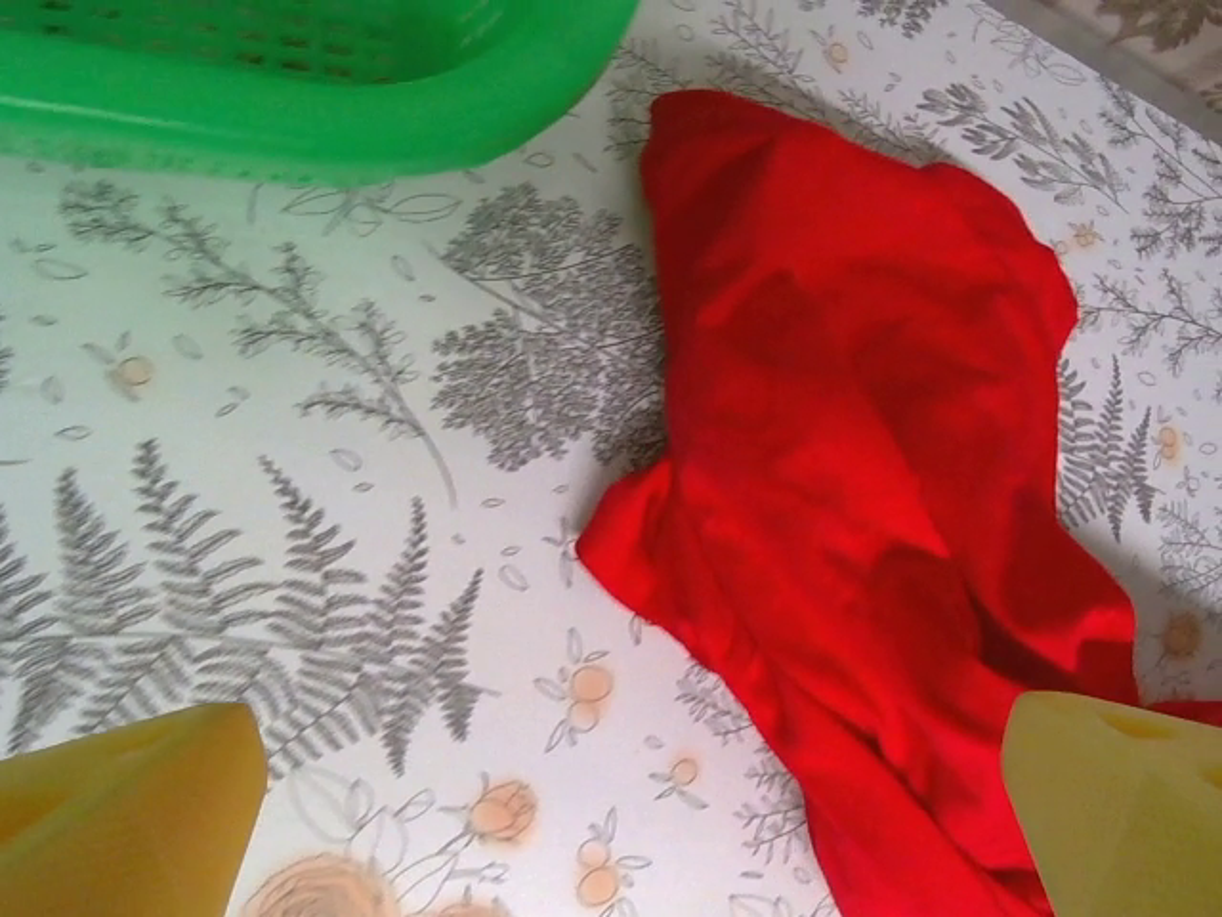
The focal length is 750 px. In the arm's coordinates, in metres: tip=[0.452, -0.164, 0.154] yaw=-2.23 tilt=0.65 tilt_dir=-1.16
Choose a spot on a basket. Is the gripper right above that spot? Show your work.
Basket: at (270, 90)
Spot straight below the gripper: (471, 626)
Gap right in the picture ≈ -0.050 m
Gap up in the picture ≈ 0.103 m
Picture right, in the arm's axes = (cos(yaw), sin(yaw)) = (cos(-2.23), sin(-2.23)) = (-0.612, -0.790)
Picture up, in the arm's axes = (-sin(yaw), cos(yaw)) = (0.790, -0.612)
Move = gap right × picture right + gap up × picture up = -0.050 × (-0.612, -0.790) + 0.103 × (0.790, -0.612) = (0.112, -0.024) m
Target = tip + move = (0.452, -0.164) + (0.112, -0.024) = (0.564, -0.188) m
Length of the move = √(0.112² + (-0.024)²) = 0.115 m
Lined up (within 0.02 m)? 0.115 ≥ 0.02, so no
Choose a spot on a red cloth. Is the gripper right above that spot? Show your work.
Red cloth: at (842, 533)
Spot straight below the gripper: (471, 626)
Gap right in the picture ≈ 0.093 m
Gap up in the picture ≈ 0.025 m
Picture right, in the arm's axes = (cos(yaw), sin(yaw)) = (cos(-2.23), sin(-2.23)) = (-0.612, -0.790)
Picture up, in the arm's axes = (-sin(yaw), cos(yaw)) = (0.790, -0.612)
Move = gap right × picture right + gap up × picture up = 0.093 × (-0.612, -0.790) + 0.025 × (0.790, -0.612) = (-0.037, -0.089) m
Target = tip + move = (0.452, -0.164) + (-0.037, -0.089) = (0.415, -0.253) m
Length of the move = √((-0.037)² + (-0.089)²) = 0.096 m
Lined up (within 0.02 m)? 0.096 ≥ 0.02, so no
